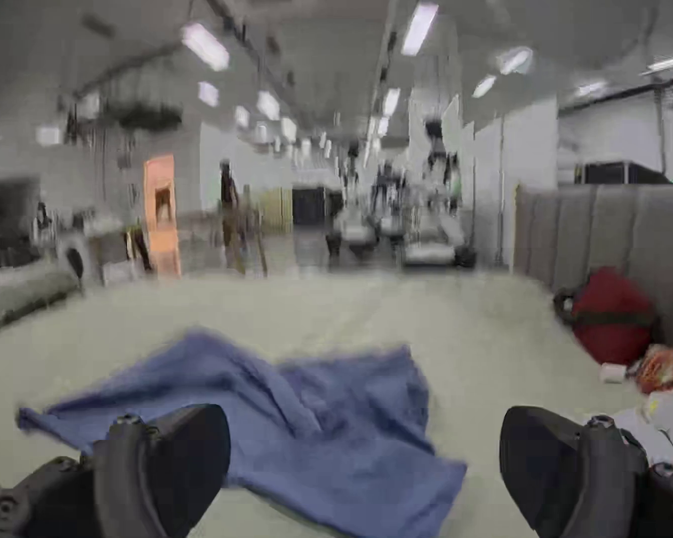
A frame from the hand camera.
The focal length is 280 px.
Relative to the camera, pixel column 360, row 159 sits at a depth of 395.8 centimetres.
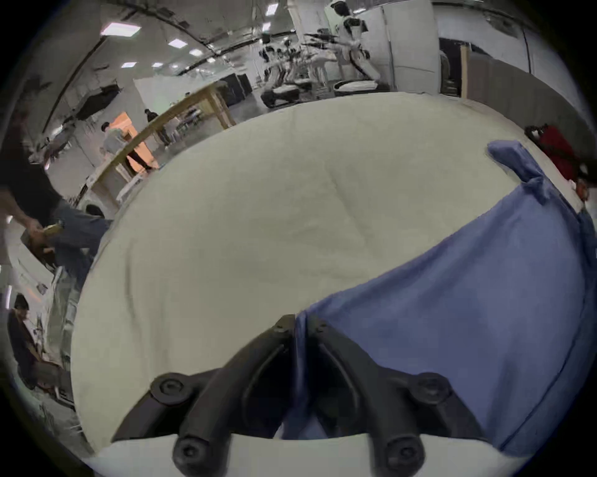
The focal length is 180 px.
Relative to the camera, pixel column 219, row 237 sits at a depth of 20.4 centimetres.
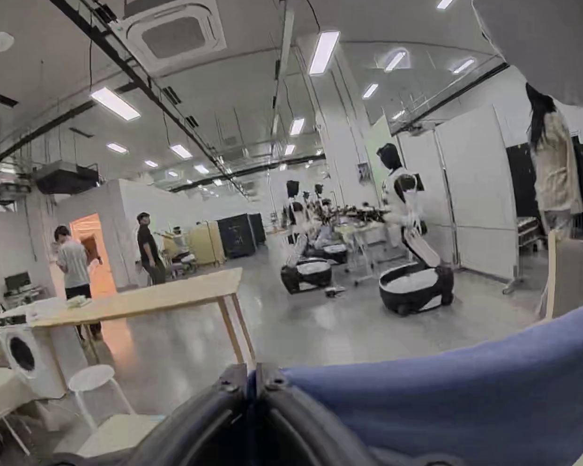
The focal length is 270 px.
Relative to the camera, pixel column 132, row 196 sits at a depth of 622.4 centimetres.
